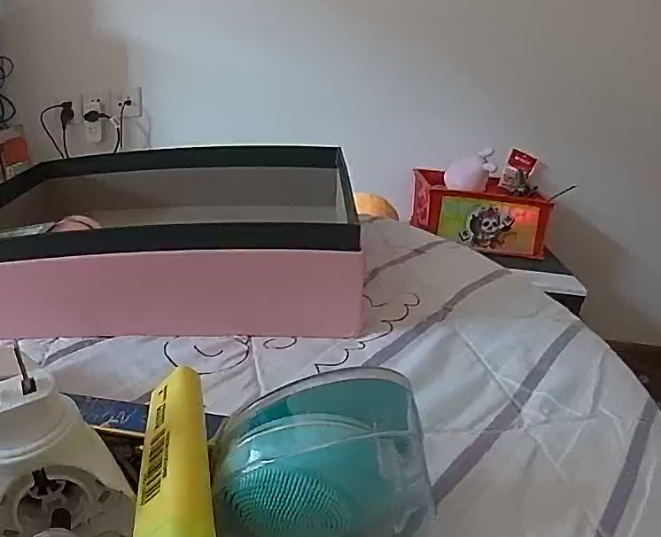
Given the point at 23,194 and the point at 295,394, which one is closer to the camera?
the point at 295,394

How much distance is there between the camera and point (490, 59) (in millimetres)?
1387

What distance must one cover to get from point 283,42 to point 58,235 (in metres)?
1.249

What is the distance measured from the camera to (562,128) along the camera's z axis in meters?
1.453

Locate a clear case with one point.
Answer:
(326, 466)

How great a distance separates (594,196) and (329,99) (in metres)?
0.822

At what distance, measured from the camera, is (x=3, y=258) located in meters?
0.256

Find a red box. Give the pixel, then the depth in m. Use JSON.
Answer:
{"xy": [486, 222], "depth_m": 1.326}

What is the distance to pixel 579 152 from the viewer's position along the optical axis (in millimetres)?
1479

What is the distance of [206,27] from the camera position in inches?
52.42

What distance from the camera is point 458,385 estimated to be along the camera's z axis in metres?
0.238

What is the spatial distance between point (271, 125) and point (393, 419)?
136.9 cm

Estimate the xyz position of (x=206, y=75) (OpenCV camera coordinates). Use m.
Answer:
(-0.313, -0.531, 1.379)

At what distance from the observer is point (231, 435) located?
155 millimetres

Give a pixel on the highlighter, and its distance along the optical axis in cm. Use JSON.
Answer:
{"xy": [175, 506], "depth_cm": 12.9}

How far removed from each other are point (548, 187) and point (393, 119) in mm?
487

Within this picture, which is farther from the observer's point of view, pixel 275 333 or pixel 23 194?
pixel 23 194

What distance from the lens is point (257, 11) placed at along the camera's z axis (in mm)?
1325

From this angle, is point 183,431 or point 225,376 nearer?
point 183,431

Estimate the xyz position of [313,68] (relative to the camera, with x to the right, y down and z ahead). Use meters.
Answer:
(-0.039, -0.538, 1.389)

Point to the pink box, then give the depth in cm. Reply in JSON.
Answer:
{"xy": [127, 289], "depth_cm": 26.5}
